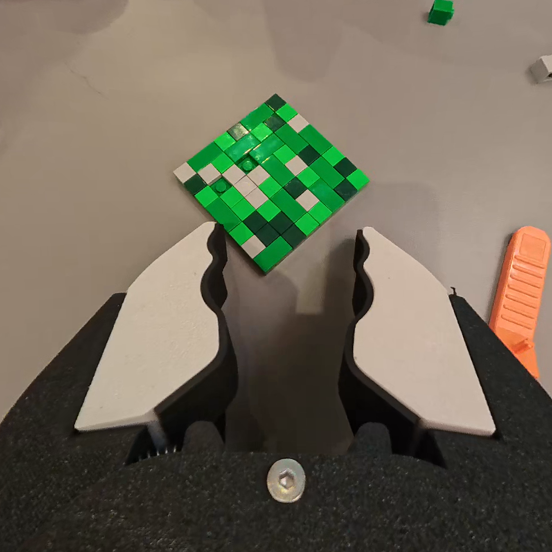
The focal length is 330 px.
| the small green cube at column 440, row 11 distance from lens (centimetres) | 16.2 |
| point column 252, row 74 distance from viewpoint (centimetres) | 16.7 |
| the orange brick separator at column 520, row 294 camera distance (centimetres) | 13.3 |
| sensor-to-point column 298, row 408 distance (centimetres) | 13.5 |
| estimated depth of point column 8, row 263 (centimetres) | 15.1 |
